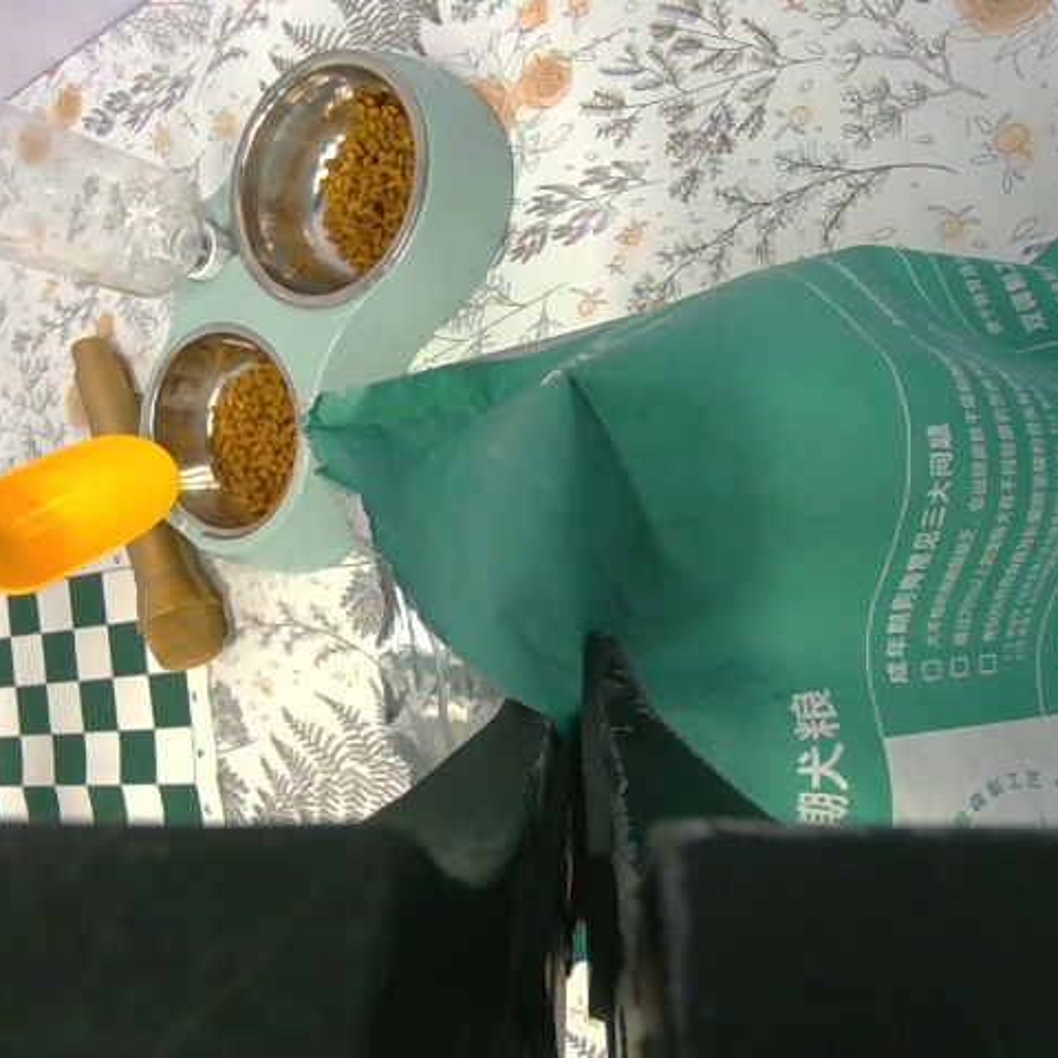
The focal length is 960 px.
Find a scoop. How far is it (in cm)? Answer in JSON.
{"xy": [40, 519], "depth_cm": 47.9}
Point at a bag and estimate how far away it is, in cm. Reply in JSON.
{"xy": [1019, 538], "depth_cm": 16.5}
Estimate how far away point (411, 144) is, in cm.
50.1
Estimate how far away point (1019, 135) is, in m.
0.400
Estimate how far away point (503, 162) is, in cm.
50.5
